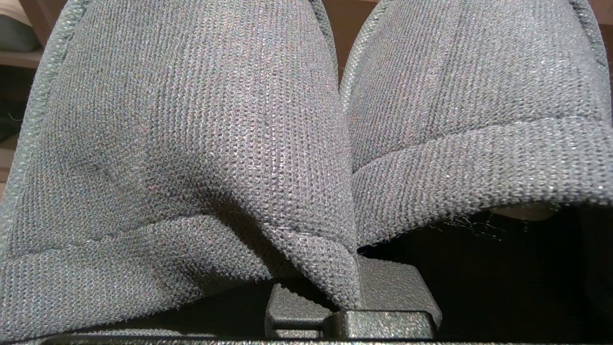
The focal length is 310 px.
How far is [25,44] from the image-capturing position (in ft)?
2.155

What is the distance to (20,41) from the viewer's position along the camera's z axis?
651 millimetres

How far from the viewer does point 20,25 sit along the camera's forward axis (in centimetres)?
64.2
